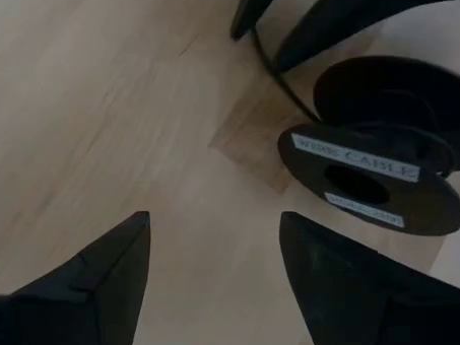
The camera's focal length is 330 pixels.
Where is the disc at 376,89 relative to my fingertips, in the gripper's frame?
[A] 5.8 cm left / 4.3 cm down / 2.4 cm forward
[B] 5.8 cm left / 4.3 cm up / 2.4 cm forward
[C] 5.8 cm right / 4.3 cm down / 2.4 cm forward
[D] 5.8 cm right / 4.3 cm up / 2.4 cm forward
[D] 5.8 cm right / 4.3 cm up / 2.4 cm forward
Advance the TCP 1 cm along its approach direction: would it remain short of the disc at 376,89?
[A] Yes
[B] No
[A] Yes
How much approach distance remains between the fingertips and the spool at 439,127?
1.2 cm.
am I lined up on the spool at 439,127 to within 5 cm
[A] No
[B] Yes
[A] No
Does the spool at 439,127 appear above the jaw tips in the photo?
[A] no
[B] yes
[B] yes
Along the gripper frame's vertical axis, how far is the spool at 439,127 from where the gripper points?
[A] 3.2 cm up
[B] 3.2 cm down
[A] 3.2 cm up
